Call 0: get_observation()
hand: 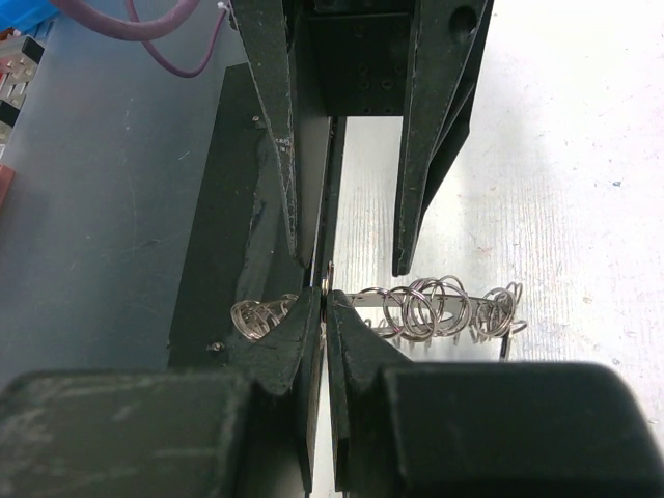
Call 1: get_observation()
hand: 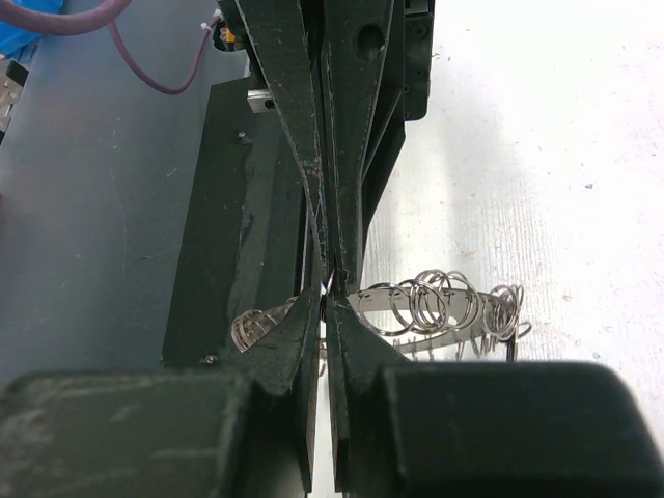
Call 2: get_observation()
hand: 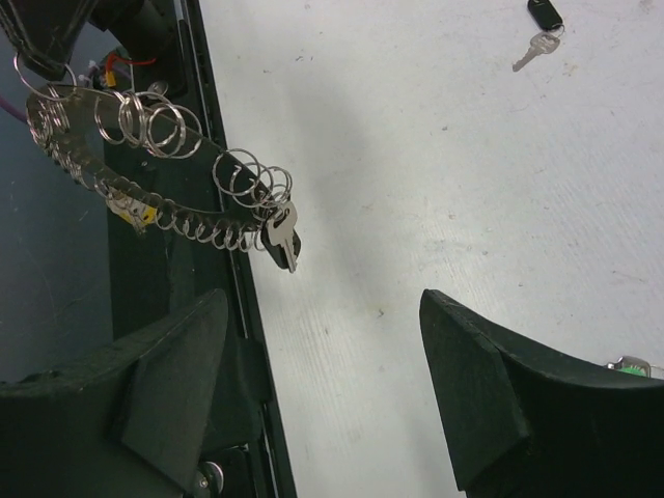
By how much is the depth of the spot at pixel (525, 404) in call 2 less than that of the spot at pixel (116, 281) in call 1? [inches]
14.5 in

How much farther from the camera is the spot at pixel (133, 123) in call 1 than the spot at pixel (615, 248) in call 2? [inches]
8.2 in

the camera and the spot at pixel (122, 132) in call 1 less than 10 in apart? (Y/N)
N

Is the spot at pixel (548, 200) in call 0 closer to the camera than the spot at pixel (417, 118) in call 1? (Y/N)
N

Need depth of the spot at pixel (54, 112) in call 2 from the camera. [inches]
6.8 in

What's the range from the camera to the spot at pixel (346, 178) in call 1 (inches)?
5.1 in

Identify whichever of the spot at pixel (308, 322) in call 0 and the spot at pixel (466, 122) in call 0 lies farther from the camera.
the spot at pixel (466, 122) in call 0

